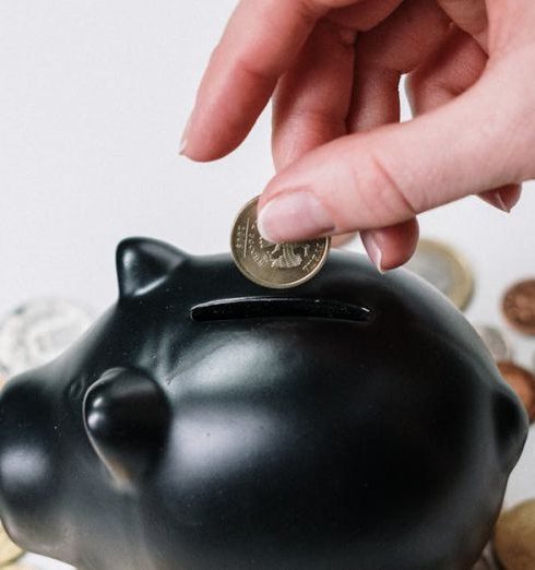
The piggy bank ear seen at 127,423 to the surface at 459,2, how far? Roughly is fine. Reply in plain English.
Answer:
The distance is about 5 in.
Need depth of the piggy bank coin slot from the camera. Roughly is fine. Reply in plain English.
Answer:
Depth: 12 in.
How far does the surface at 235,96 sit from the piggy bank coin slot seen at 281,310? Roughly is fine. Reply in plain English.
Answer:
2 in
